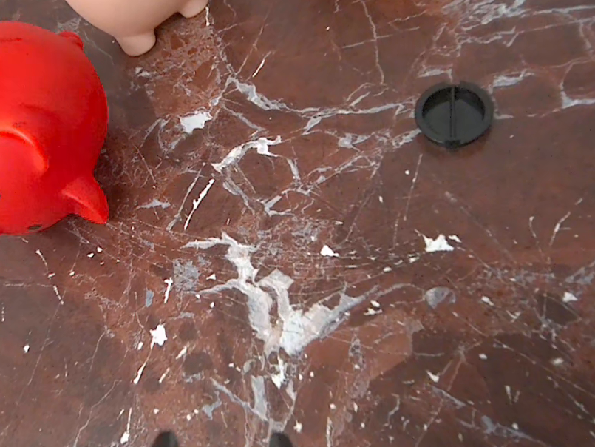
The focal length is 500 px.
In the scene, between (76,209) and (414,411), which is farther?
(76,209)

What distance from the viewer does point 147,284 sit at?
26.9 cm

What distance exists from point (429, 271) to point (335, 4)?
6.82 inches

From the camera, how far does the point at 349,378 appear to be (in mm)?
231

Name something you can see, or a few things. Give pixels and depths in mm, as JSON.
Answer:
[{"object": "loose black plug", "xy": [453, 114], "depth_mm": 263}]

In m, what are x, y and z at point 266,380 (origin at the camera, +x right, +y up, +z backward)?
(-0.017, -0.066, -0.238)

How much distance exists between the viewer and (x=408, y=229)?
252 millimetres

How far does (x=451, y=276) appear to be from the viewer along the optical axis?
9.43 inches

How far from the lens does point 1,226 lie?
0.252 meters

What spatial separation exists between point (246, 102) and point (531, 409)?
201 mm

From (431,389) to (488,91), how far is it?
143 mm

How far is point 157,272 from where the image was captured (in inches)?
10.64

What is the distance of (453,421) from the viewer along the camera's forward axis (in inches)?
8.60

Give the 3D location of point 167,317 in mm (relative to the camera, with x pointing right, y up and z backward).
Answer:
(-70, -45, -259)

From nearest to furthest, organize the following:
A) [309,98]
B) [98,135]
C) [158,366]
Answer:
1. [158,366]
2. [98,135]
3. [309,98]

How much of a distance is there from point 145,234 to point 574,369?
208mm

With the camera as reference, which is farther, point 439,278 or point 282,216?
point 282,216

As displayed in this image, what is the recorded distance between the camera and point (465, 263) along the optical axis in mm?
241
